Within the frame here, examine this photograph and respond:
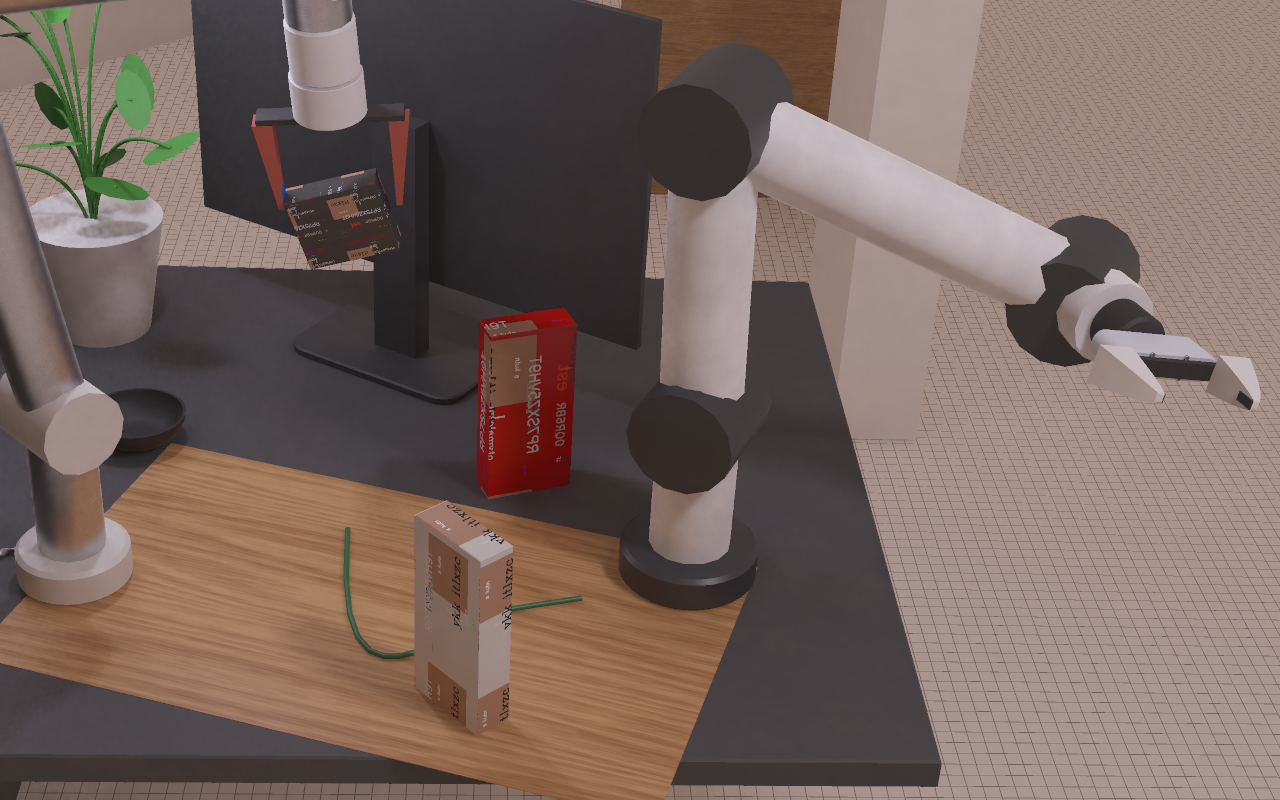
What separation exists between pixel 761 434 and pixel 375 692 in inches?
22.36

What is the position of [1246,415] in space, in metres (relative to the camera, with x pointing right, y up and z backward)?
(1.095, -0.028, -3.483)

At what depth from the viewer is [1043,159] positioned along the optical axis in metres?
4.423

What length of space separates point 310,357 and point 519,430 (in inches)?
13.70

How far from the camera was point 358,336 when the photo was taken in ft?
7.016

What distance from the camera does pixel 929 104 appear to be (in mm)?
3014

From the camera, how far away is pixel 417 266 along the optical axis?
2049mm

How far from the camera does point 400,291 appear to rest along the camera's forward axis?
207.2cm

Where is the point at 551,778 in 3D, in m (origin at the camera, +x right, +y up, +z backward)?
(-0.072, -0.306, -1.560)

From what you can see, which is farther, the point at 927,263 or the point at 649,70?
the point at 649,70

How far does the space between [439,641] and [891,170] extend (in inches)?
21.28

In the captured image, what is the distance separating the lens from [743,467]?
197.4cm

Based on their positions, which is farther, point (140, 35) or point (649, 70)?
point (140, 35)

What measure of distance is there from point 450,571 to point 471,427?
1.572 feet

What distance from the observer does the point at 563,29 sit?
72.95 inches

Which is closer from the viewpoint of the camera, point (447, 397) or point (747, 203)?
point (747, 203)

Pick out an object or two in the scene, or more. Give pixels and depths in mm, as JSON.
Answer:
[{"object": "box", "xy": [342, 218], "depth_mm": 1804}, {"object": "bowl", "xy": [148, 417], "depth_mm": 1976}]

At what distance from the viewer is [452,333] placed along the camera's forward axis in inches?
84.90
